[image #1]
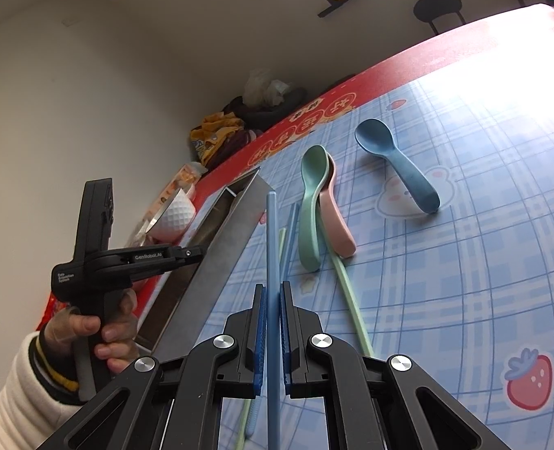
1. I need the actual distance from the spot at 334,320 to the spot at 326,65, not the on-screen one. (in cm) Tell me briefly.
My estimate is 125.0 centimeters.
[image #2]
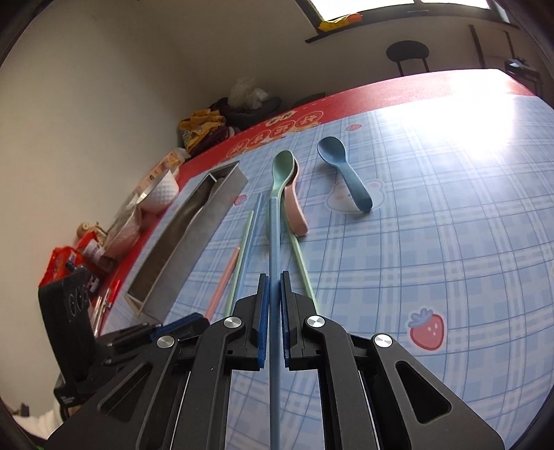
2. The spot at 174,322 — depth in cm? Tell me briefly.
The spot at 174,322 sits about 18.6 centimeters away.
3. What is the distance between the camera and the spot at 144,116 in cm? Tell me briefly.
Looks like 86.1 centimeters.
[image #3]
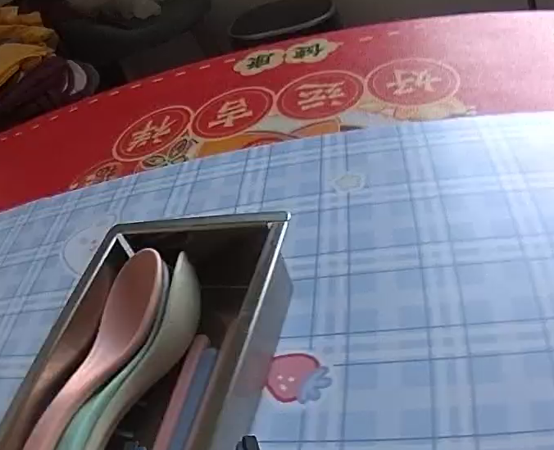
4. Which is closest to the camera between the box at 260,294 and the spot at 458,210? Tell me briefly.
Should be the box at 260,294.
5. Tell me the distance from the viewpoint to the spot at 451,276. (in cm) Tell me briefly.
22.1 centimeters or so.
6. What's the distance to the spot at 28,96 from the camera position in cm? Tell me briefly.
Approximately 71.2 centimeters.
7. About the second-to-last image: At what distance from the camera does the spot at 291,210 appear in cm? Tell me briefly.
Maybe 22.3 centimeters.
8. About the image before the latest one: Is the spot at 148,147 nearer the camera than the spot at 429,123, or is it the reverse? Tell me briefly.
It looks like the spot at 429,123 is nearer.
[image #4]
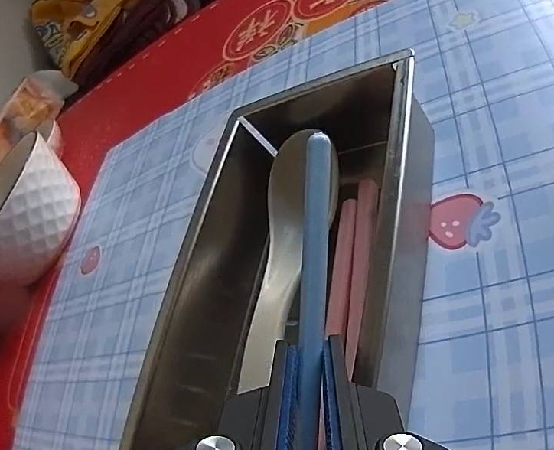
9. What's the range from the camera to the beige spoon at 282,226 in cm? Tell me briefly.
20.2 centimeters or so.
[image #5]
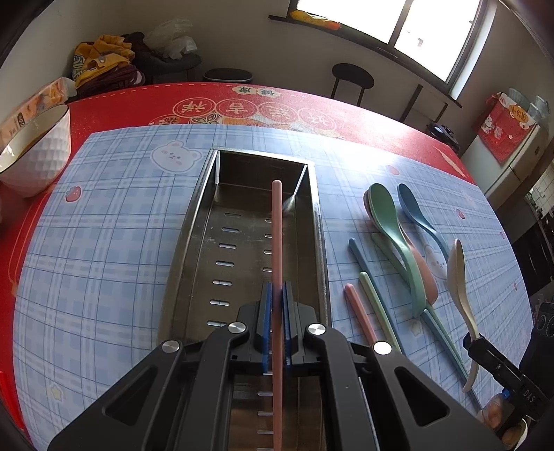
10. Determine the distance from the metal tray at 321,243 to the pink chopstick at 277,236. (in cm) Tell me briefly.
They're about 3.8 centimeters apart.
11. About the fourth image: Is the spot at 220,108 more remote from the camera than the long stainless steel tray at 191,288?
yes
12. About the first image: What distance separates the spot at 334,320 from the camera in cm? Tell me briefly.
The depth is 14.9 centimeters.
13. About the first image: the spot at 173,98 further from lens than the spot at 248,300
yes
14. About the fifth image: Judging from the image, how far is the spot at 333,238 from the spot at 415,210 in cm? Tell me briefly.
It comes to 14.3 centimeters.
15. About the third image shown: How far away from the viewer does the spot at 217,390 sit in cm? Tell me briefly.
15.8 centimeters from the camera.
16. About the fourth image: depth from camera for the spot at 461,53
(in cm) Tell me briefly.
21.4 centimeters, roughly.
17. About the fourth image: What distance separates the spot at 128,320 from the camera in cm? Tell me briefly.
Looks like 26.3 centimeters.
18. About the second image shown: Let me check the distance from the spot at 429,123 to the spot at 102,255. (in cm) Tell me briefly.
~80.5 centimeters
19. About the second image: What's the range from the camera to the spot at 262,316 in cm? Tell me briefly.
8.6 centimeters or so.
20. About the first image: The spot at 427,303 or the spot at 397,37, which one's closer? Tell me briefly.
The spot at 427,303 is the nearer one.
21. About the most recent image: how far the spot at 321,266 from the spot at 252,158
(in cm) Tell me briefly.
Approximately 11.5 centimeters.
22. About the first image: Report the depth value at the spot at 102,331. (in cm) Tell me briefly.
Around 16.5 centimeters.
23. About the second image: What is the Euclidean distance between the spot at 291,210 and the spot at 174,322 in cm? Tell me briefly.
~16.8 centimeters
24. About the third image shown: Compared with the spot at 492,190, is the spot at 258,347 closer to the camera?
yes
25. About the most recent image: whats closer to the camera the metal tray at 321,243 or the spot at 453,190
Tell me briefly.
The metal tray at 321,243, it seems.
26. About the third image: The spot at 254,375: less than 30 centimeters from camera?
yes
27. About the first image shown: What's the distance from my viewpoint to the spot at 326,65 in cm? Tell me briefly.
The spot at 326,65 sits about 104.6 centimeters away.
